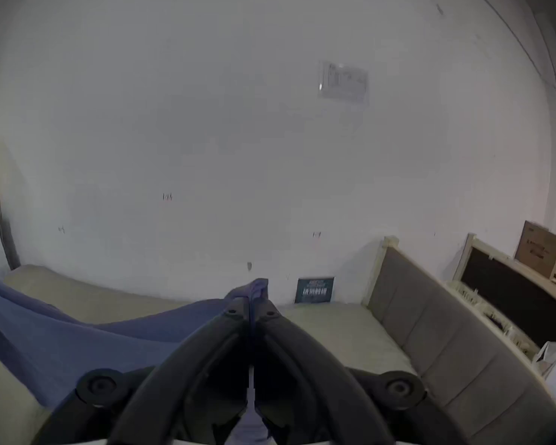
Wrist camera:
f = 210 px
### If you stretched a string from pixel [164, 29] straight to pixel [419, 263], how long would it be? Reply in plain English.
164.6 cm

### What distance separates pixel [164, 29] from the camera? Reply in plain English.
That's 52.0 cm.

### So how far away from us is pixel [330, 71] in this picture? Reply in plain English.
It's roughly 68.5 cm from the lens.

